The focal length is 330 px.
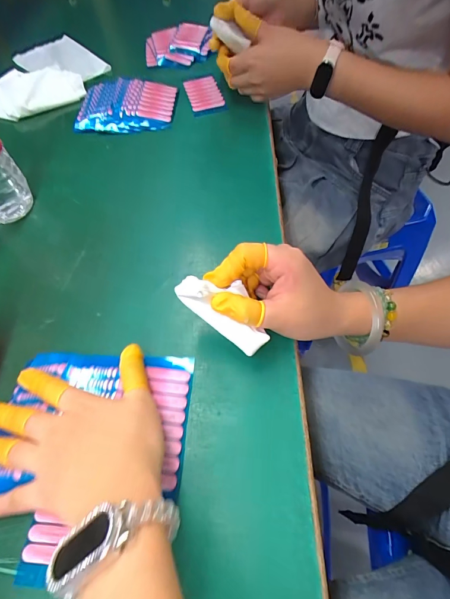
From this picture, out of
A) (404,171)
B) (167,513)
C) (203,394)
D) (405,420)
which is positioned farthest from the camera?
(404,171)

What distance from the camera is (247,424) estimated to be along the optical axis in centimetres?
26.9

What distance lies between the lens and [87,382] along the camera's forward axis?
28.7 cm

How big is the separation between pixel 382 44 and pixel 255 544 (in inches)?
22.47

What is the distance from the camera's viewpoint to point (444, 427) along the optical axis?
0.41 meters

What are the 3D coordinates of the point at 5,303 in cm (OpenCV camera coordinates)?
(-23.3, 0.4, 35.1)

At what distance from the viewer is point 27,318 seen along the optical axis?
1.113ft

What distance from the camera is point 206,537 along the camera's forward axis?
232mm

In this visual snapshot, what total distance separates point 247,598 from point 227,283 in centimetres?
21.3

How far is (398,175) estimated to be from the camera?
566 millimetres

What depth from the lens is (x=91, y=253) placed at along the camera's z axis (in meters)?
0.38

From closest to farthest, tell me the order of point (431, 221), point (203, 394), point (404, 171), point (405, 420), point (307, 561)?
point (307, 561), point (203, 394), point (405, 420), point (404, 171), point (431, 221)

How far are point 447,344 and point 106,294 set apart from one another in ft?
1.16

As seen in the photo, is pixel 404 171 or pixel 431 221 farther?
pixel 431 221

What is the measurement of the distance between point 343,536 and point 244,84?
39.88 inches

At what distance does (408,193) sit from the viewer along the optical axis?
24.27 inches

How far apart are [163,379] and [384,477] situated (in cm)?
31.0

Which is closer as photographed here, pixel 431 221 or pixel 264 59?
pixel 264 59

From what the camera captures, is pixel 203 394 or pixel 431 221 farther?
pixel 431 221

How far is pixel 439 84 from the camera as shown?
403 mm

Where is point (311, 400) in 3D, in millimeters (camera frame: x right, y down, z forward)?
(111, 130, 425)

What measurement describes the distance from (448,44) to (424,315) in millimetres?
367

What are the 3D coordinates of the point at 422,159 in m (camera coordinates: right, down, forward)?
(0.335, -0.236, 0.559)
